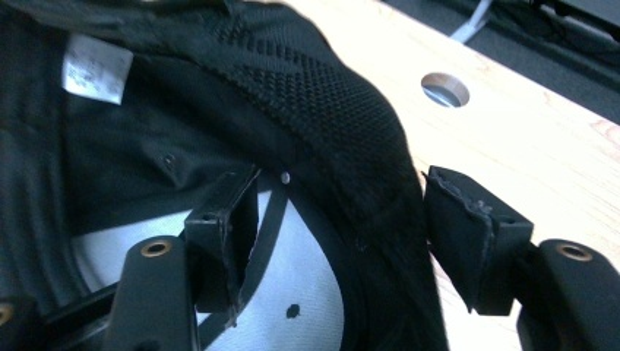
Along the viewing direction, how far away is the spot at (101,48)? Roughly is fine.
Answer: 16 cm, roughly.
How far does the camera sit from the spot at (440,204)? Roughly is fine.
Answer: Its depth is about 8 cm.
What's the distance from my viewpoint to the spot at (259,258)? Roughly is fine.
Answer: The camera is 19 cm from the spot at (259,258).
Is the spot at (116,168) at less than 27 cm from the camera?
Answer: yes
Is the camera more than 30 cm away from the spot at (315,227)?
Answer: no
